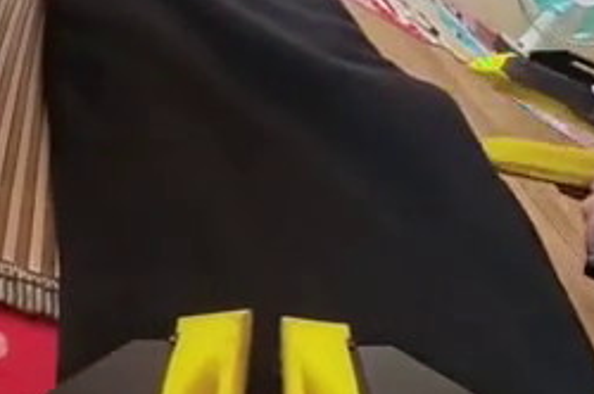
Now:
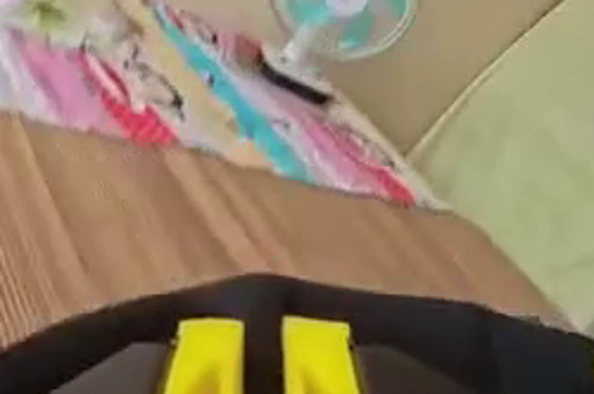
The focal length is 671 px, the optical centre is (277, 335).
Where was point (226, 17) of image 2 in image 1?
[472, 3]
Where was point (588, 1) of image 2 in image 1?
out of view
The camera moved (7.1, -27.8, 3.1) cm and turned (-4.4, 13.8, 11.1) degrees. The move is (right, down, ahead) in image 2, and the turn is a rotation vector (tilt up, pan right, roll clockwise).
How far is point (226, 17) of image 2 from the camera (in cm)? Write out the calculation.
In image 1: (472, 3)
Lens distortion: too large to triangulate
Depth ≈ 165.8 cm
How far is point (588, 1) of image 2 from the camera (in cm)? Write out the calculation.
In image 1: out of view, so can't triangulate
Depth ≈ 203.4 cm
